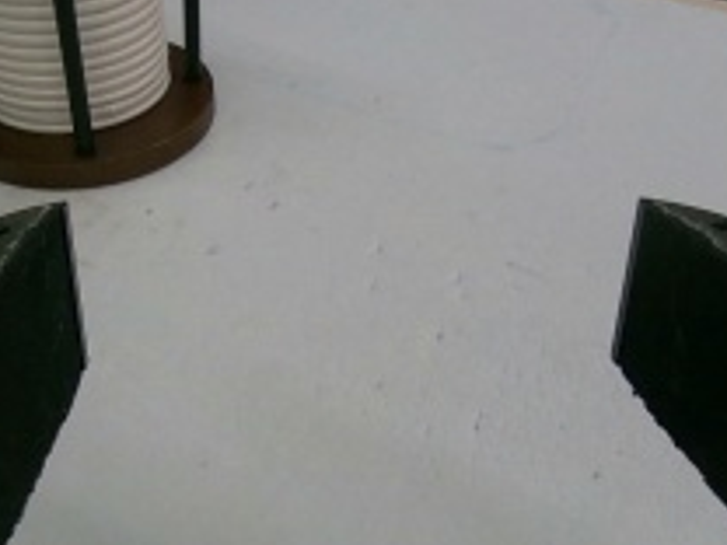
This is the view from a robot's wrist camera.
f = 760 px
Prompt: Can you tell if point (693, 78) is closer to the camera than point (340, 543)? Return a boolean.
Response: False

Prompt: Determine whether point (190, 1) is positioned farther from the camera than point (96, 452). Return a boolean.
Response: True

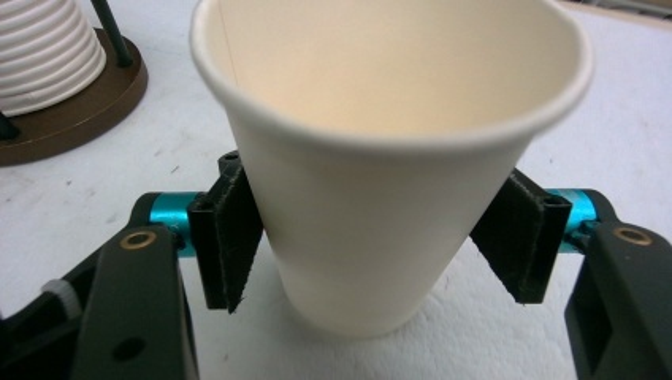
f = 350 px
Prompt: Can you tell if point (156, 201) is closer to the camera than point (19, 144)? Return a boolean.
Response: True

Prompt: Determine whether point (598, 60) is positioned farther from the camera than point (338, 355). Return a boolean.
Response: True

